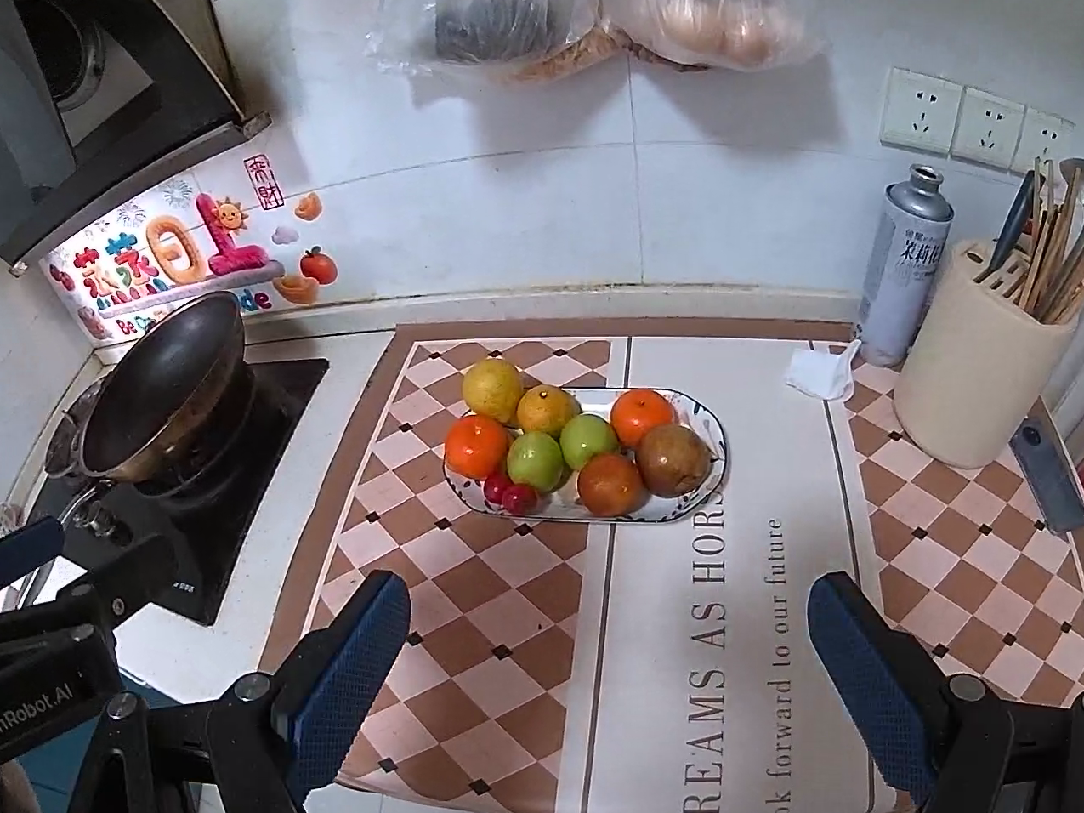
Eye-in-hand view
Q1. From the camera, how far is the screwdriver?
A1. I can't find the screwdriver in this picture.

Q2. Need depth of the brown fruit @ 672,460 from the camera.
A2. 437 mm.

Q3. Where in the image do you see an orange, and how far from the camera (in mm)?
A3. 476,445, 473 mm

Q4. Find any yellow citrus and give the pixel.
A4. 491,384

